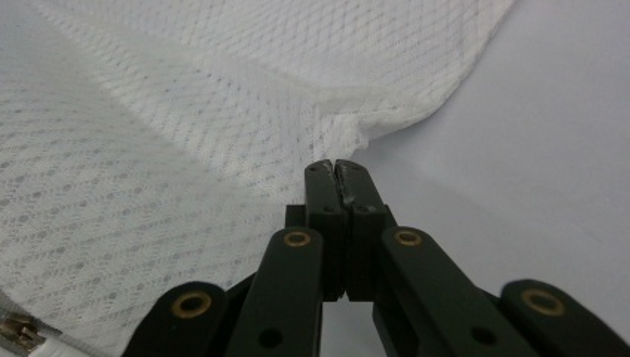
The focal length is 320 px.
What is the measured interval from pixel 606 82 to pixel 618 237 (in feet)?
0.21

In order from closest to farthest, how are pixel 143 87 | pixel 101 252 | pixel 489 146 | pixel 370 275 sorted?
pixel 370 275 → pixel 101 252 → pixel 489 146 → pixel 143 87

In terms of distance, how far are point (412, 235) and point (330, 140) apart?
0.05m

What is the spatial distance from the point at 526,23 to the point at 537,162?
7.1 cm

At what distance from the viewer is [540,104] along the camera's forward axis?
131 mm

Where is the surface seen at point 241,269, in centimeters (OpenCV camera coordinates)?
(-2.3, 2.8, 10.0)

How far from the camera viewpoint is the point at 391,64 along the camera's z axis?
0.455ft

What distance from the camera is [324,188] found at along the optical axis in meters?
0.09

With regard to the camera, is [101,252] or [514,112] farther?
[514,112]

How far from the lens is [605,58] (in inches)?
5.24

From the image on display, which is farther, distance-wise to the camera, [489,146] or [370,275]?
[489,146]

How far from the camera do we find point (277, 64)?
16.4cm

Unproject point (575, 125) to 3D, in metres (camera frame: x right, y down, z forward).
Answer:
(0.102, -0.020, 0.125)

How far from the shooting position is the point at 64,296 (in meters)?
0.10

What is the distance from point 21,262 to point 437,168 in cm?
15.2

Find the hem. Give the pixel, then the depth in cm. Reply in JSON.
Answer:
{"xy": [338, 127], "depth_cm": 11.8}

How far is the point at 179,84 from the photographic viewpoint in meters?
0.15

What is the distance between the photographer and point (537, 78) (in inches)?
5.35
